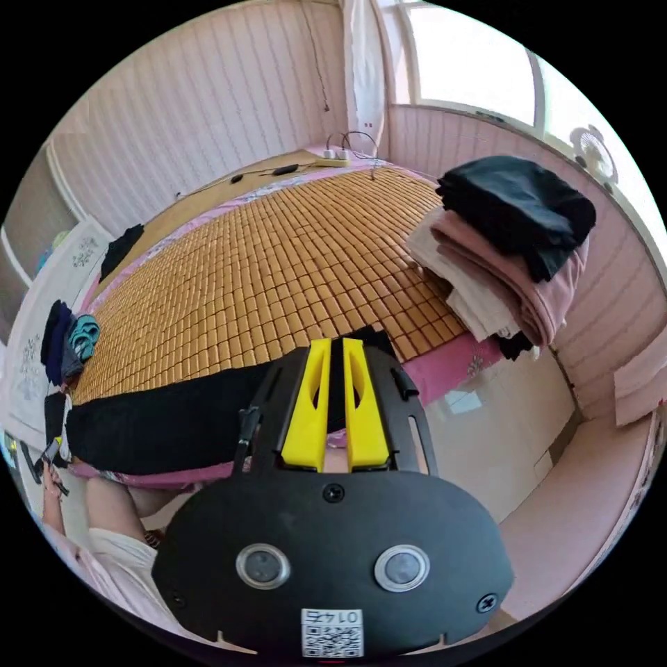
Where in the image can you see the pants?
[174,417]

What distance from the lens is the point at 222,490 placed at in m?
0.042

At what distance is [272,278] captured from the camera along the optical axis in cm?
41.2

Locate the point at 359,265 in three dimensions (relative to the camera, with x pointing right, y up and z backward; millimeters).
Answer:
(52, 161, -397)

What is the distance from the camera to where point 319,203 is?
56.3 cm

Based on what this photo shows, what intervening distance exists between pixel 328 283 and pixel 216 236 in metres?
0.523

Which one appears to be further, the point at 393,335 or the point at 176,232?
the point at 176,232

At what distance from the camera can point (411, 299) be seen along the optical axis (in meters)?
0.344

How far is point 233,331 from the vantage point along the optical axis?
0.358 metres

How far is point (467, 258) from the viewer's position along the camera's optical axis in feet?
0.816

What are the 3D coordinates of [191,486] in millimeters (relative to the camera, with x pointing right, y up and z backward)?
(-286, -287, -260)

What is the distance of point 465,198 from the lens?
0.686ft

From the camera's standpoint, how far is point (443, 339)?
298mm

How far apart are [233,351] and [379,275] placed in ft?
1.055

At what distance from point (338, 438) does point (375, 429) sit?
0.804ft

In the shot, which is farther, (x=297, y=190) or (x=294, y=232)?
(x=297, y=190)

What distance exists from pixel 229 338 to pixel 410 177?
0.942 meters

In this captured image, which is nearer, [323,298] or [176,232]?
[323,298]
